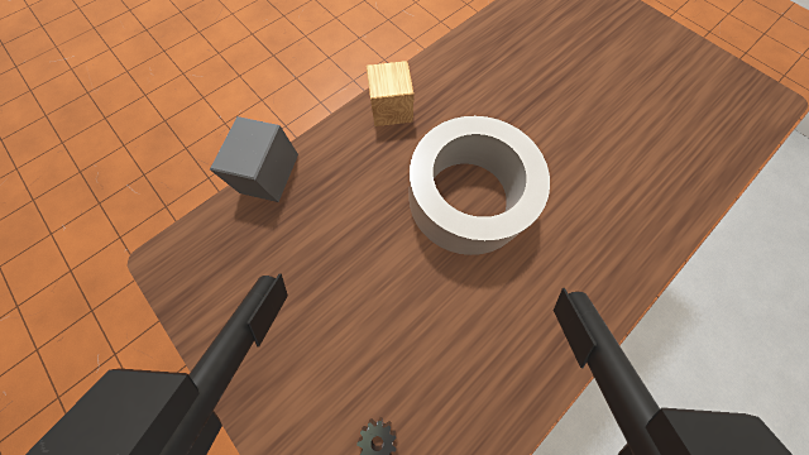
How far ahead of your fingertips is the cube at (391, 92), counting only the way the gripper faces, in inches?
Answer: Approx. 9 inches
Could you estimate how far the block at (255, 159) is from the camera, in inches?
Answer: Approx. 9 inches
How far the fingers are from the roll of tape at (492, 156), in inches?
Answer: Approx. 8 inches
Which is closest to the gripper fingers — the gear at (381, 432) or pixel (120, 180)?
Answer: The gear at (381, 432)
